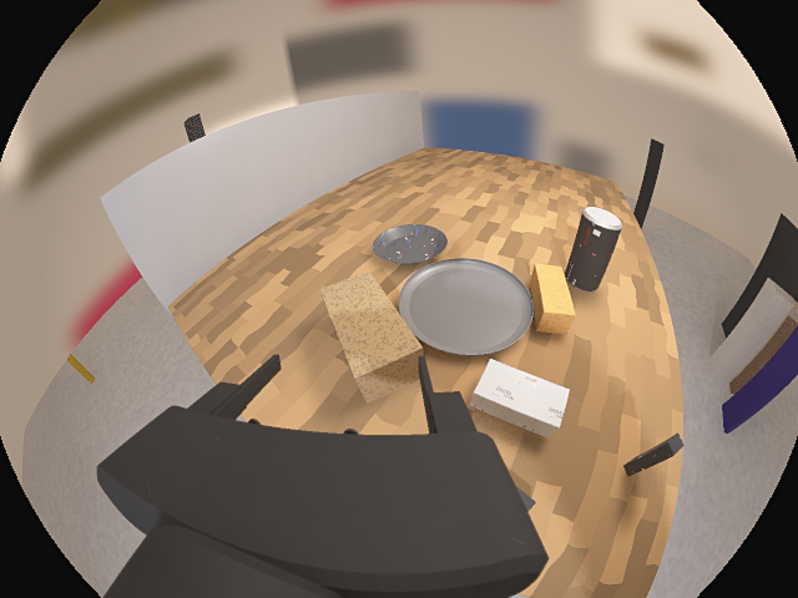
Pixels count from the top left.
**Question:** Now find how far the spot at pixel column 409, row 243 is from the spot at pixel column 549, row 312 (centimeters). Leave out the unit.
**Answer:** 29

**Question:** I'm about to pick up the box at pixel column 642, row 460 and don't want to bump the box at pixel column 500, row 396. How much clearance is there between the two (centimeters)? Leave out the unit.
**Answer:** 10

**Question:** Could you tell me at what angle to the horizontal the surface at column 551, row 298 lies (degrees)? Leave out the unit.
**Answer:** 0

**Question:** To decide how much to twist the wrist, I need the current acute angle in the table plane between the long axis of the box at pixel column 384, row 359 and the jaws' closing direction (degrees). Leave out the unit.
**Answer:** 65

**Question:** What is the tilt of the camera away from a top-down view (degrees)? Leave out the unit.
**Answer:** 47

